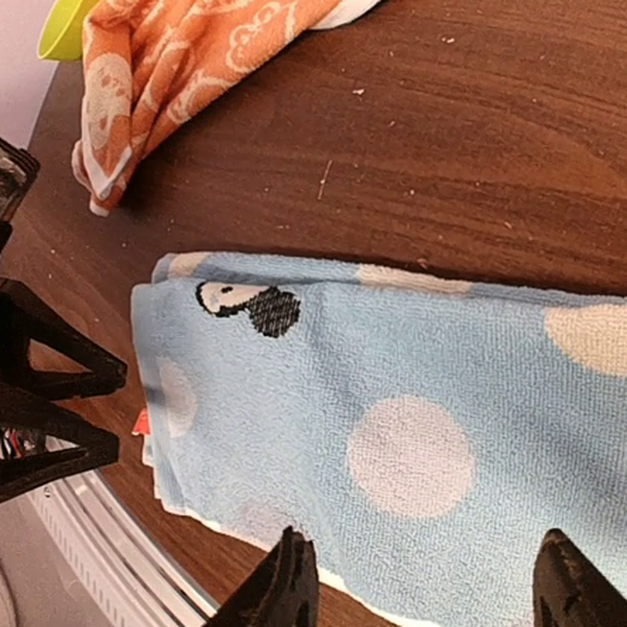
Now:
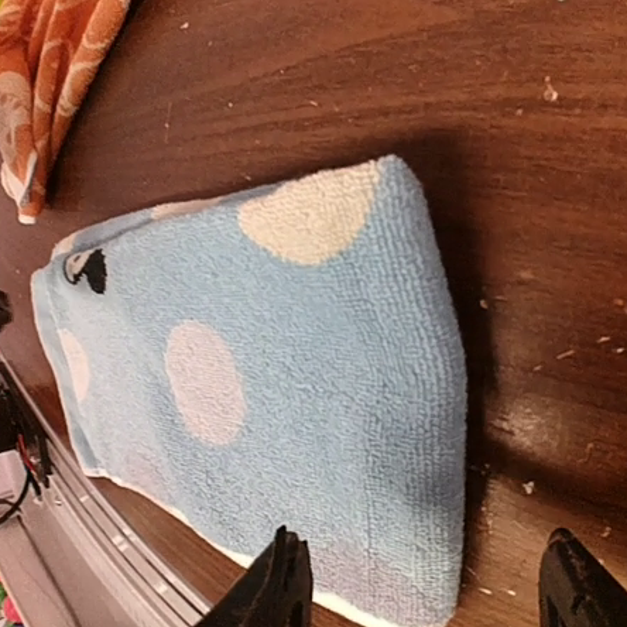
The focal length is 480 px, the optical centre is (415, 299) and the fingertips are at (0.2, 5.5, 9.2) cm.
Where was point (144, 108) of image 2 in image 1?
[290, 152]
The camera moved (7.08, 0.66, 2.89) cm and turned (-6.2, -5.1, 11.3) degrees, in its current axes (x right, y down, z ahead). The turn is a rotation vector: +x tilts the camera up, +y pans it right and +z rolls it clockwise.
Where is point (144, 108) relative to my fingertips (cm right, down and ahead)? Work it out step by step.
Same point in image 1: (290, 152)
Lens distortion: too large to triangulate
Estimated depth ≈ 18.7 cm
Right of the camera ≈ -12.6 cm
Down from the camera ≈ -8.9 cm
Offset = (right, down, depth) - fingertips = (-12.6, -8.9, 18.7) - (0.2, 5.5, 9.2) = (-12.8, -14.4, 9.5) cm
Would closing now pinch that exact spot? no
